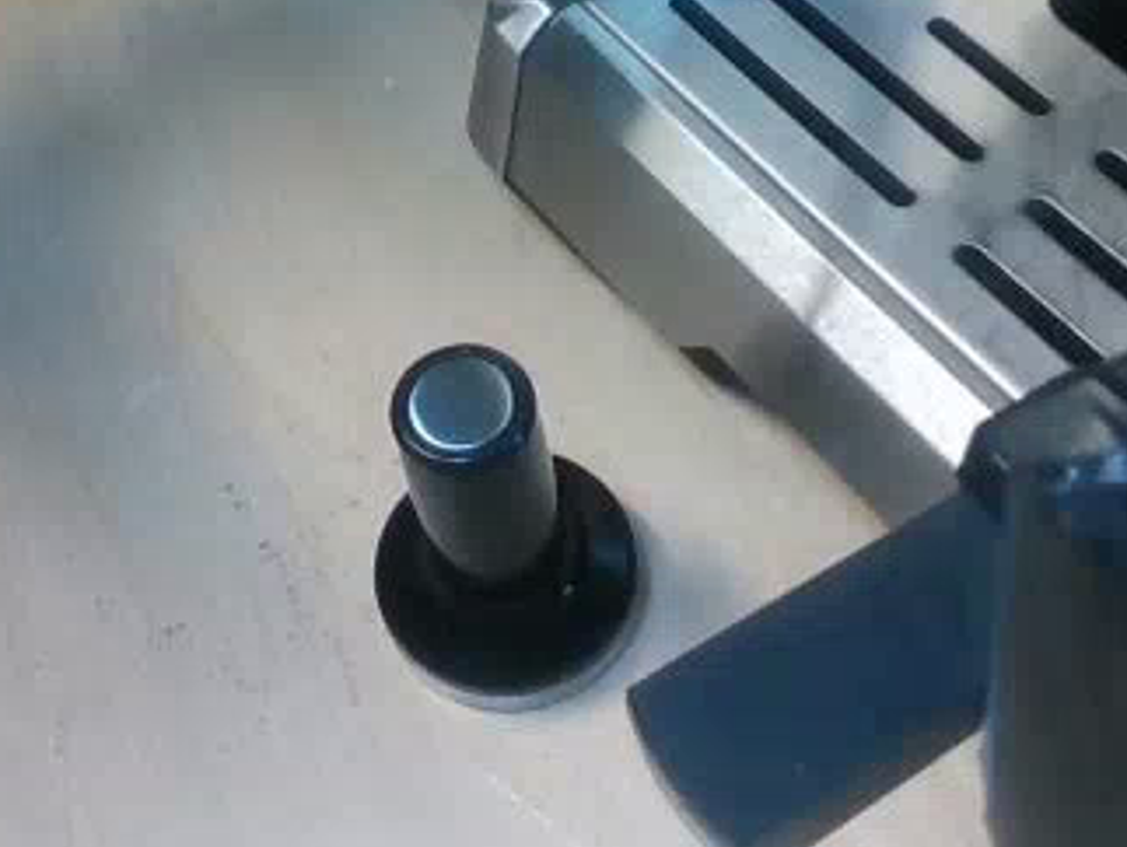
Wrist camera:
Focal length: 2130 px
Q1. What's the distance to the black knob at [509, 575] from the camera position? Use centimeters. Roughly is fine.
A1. About 39 cm from the camera.

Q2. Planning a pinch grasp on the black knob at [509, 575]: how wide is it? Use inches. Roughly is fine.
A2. Approximately 2 in.

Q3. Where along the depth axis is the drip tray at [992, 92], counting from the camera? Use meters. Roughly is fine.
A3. Around 0.39 m.

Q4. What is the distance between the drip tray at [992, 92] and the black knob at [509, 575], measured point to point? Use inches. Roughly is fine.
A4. Estimated: 5 in.

